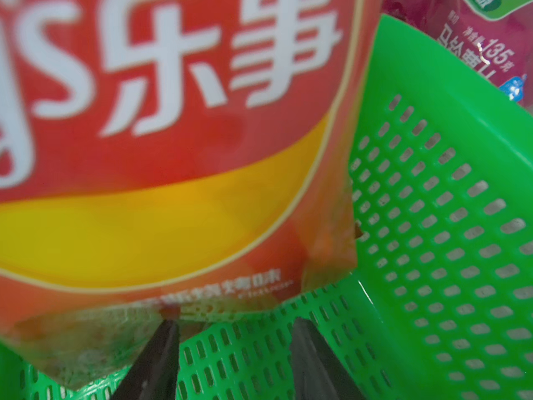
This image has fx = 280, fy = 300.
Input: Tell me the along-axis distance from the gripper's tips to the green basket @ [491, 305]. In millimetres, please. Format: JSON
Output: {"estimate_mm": 6}
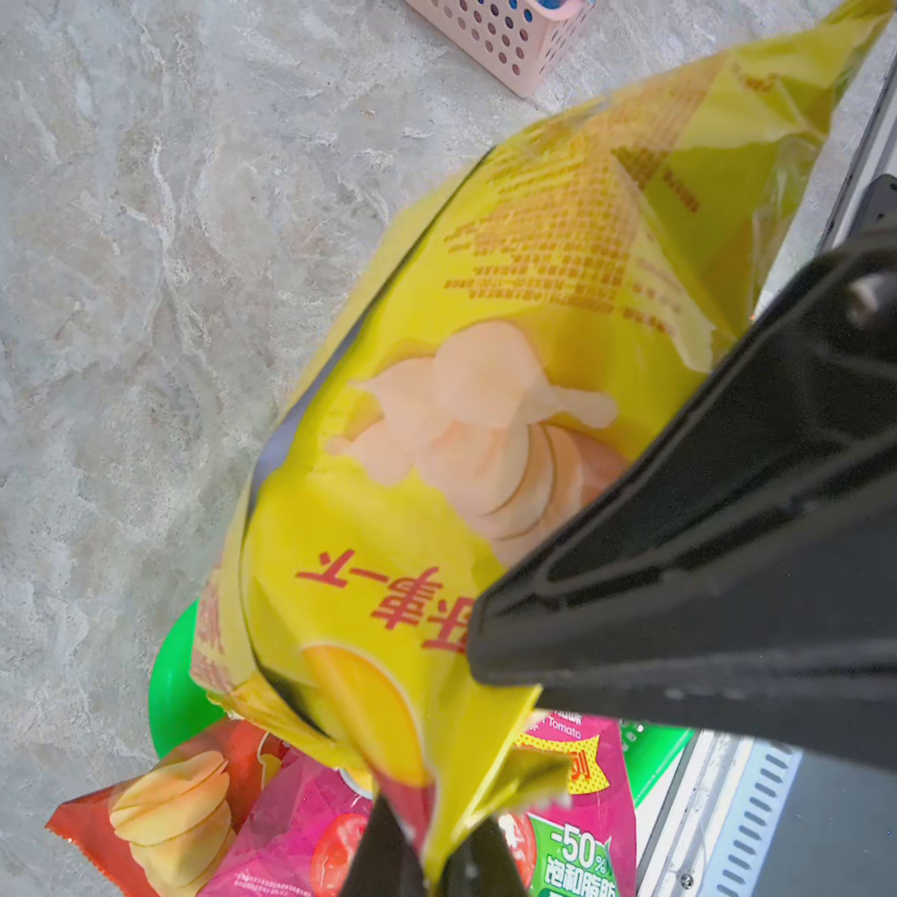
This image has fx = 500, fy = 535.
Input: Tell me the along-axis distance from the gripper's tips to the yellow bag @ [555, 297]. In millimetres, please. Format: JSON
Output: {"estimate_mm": 44}
